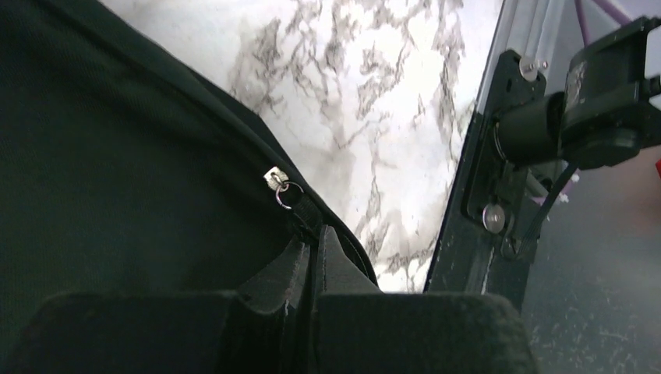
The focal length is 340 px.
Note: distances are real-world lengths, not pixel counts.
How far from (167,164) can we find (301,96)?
0.13 m

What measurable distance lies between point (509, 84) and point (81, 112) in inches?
15.09

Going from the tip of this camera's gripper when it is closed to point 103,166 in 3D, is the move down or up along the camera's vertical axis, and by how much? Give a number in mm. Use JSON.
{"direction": "up", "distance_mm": 31}

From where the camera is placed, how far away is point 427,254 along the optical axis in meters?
0.30

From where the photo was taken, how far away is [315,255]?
0.356ft

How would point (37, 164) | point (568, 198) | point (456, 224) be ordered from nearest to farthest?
point (37, 164)
point (456, 224)
point (568, 198)

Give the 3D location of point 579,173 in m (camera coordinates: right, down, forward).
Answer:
(0.303, -0.022, 0.411)

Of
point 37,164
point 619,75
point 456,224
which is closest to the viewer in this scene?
point 37,164

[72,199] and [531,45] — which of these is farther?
[531,45]

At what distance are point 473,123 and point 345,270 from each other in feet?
1.00

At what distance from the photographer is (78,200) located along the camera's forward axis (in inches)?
6.17

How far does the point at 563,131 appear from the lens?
0.26 meters

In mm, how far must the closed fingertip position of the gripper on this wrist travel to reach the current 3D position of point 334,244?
32

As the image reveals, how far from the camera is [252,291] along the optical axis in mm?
78

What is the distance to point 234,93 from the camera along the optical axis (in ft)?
0.80

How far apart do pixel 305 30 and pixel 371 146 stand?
109mm

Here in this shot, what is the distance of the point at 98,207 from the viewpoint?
16.1cm

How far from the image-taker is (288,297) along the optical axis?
0.07m

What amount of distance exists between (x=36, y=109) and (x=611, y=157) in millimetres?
359

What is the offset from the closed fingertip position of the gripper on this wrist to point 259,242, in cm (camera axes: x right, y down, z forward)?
(-3.5, 1.1, 4.2)

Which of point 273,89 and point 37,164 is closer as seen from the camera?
point 37,164

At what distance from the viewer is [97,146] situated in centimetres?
16.4

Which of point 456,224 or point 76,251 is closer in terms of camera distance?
point 76,251

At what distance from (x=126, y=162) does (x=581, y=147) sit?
30.4cm

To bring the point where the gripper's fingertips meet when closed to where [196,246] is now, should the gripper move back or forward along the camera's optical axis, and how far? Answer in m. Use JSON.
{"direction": "forward", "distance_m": 0.035}

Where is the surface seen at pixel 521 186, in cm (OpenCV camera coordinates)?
(19.8, -0.5, 35.3)

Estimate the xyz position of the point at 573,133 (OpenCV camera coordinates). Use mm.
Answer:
(182, -44, 254)
